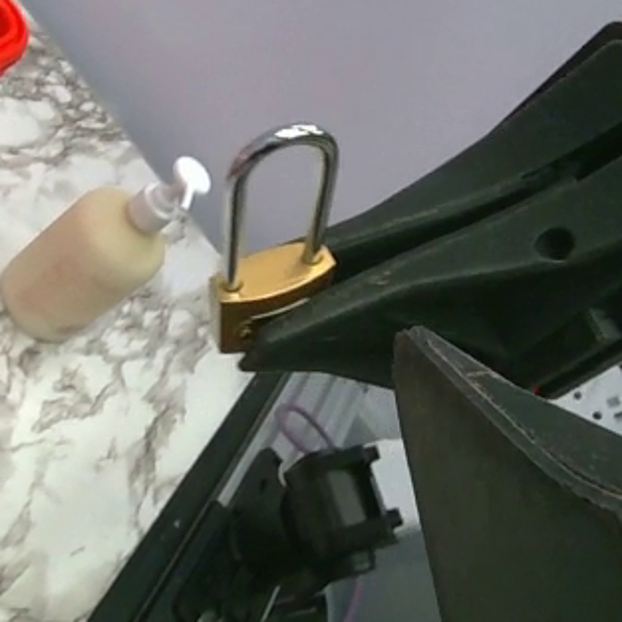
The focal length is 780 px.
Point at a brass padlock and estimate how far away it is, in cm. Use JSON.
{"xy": [253, 287], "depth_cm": 18.4}
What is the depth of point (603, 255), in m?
0.182
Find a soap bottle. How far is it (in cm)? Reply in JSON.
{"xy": [100, 251], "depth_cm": 53.5}
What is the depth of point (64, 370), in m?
0.606
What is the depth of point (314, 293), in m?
0.191
